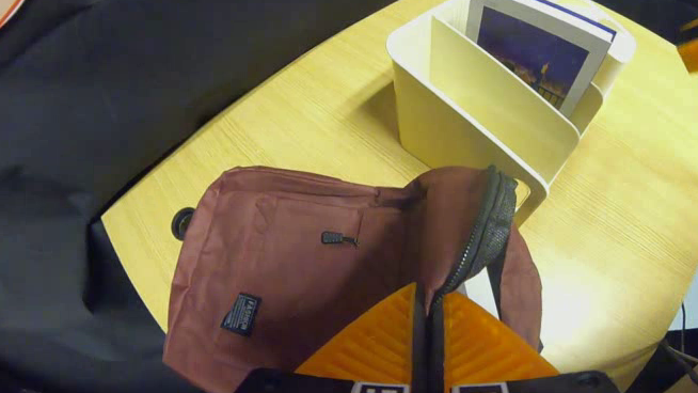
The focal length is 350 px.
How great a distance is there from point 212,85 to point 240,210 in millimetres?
238

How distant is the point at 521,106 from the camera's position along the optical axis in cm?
35.6

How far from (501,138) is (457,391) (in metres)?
0.435

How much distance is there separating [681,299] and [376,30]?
785 mm

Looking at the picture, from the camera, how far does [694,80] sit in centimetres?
45.2

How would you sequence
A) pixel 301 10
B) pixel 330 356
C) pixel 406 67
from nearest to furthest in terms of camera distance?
1. pixel 330 356
2. pixel 406 67
3. pixel 301 10

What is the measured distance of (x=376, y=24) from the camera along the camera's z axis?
61.1 cm

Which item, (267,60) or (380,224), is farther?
(267,60)

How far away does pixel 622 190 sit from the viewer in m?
0.402

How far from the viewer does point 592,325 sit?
1.113 feet

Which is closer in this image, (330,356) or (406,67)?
(330,356)

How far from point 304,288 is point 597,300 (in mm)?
373

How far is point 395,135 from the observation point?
503 mm

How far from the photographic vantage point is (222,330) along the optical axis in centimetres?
31.1

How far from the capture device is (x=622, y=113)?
1.482ft

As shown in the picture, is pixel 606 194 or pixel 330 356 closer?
pixel 330 356

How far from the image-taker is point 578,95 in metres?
0.307

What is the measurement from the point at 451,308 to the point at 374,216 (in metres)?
0.234

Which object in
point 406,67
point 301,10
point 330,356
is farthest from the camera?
point 301,10

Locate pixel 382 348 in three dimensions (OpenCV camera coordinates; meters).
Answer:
(0.008, 0.056, 0.100)

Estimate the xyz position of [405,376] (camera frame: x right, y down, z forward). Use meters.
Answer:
(0.013, 0.059, 0.084)

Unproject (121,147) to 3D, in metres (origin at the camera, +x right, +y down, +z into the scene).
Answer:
(-0.339, -0.065, 0.416)

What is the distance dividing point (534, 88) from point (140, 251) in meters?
0.635
